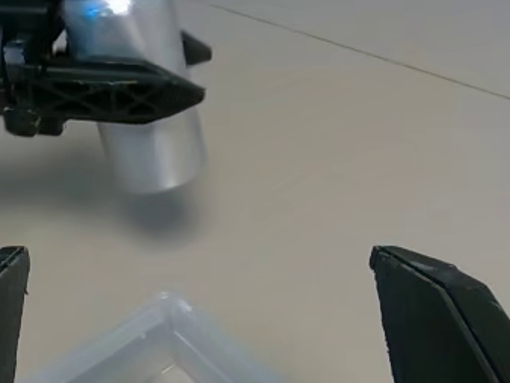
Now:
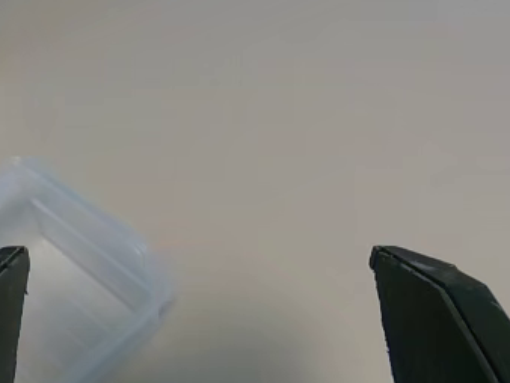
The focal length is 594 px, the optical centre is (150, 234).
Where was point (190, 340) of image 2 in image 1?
out of view
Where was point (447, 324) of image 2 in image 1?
on the gripper
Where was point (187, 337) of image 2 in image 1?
out of view
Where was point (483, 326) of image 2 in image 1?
on the gripper
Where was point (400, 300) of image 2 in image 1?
on the gripper
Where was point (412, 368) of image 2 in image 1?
on the gripper
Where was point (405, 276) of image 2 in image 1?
on the gripper
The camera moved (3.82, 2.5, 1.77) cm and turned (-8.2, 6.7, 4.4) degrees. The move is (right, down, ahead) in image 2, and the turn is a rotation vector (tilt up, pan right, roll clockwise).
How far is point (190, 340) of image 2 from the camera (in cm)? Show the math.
Match in image 1: out of view, so can't triangulate
Depth by eye: about 26.7 cm
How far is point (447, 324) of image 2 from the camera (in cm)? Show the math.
Match in image 1: it moves with the camera, so can't triangulate
Depth by eye: about 9.5 cm
